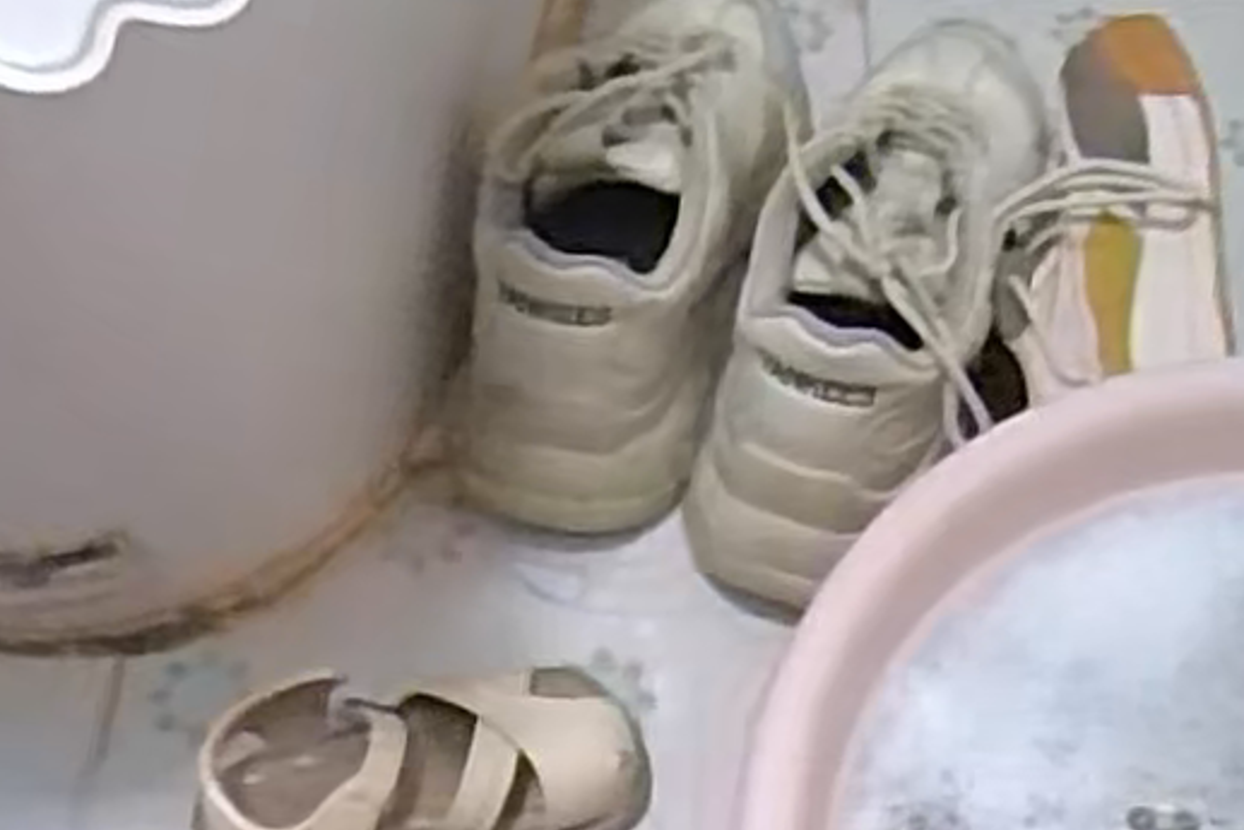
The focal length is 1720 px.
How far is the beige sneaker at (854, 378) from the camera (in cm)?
69.8
